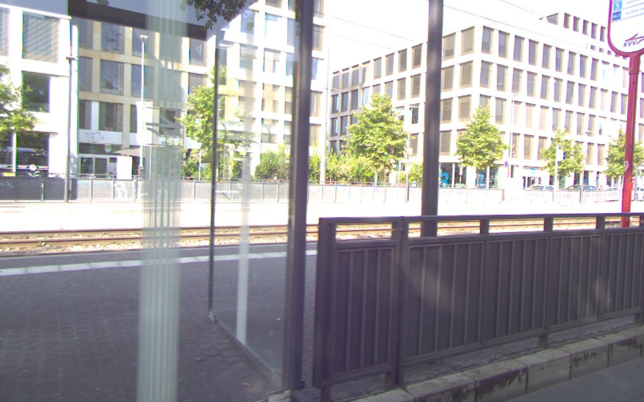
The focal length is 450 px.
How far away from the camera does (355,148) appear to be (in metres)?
36.9

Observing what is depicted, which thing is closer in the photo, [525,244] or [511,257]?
[511,257]

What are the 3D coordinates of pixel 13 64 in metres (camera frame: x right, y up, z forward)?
(-1.14, 0.49, 1.62)

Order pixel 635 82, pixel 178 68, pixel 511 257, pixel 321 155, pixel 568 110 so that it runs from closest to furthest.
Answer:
1. pixel 178 68
2. pixel 511 257
3. pixel 321 155
4. pixel 568 110
5. pixel 635 82

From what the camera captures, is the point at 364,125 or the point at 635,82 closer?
the point at 364,125

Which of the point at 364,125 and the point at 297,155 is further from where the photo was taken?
the point at 364,125

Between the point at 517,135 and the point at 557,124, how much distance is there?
6452 mm

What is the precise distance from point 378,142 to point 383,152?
86 centimetres

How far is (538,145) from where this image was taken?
4974 cm

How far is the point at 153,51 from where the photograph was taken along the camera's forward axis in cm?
187

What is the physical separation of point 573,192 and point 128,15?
1324 inches

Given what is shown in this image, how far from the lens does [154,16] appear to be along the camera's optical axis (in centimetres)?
186

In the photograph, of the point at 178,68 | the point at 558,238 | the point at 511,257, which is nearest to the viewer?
the point at 178,68

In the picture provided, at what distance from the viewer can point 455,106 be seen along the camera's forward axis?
53164 millimetres

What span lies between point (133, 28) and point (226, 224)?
10810mm

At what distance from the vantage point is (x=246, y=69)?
9.25ft

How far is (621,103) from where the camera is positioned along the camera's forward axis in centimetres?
6764

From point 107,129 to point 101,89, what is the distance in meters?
3.56

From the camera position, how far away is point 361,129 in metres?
35.5

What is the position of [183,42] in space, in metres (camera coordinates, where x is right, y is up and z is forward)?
(-0.58, 0.64, 1.85)

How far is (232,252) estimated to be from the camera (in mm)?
5851

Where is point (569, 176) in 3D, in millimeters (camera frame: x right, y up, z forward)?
(33444, 3240, 61687)

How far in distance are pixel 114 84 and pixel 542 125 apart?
50.7 metres
